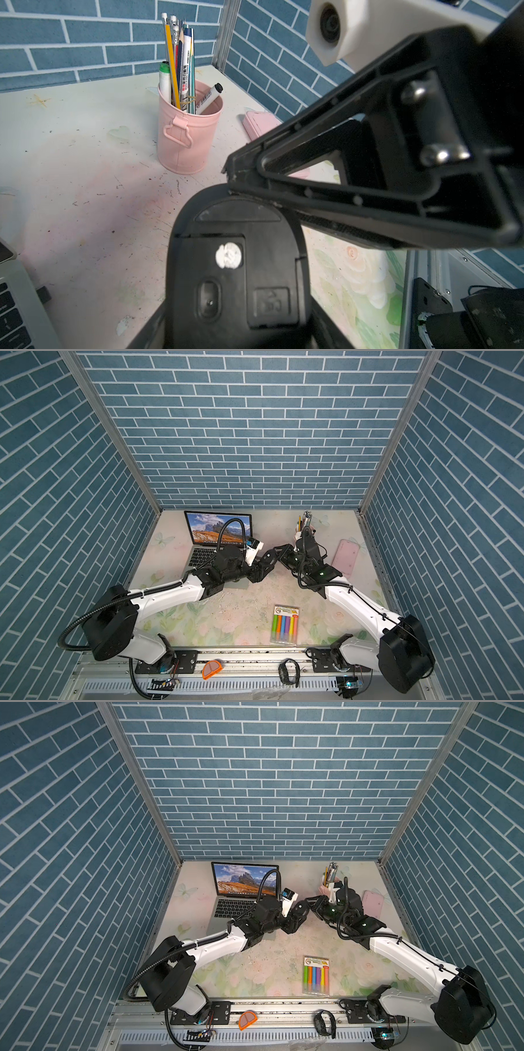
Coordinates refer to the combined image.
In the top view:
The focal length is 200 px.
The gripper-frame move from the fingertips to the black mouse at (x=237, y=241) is 0 millimeters left, 42 millimeters up and 10 millimeters back.
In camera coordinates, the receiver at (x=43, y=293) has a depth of 197 millimeters.
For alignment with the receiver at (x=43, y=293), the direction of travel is left.
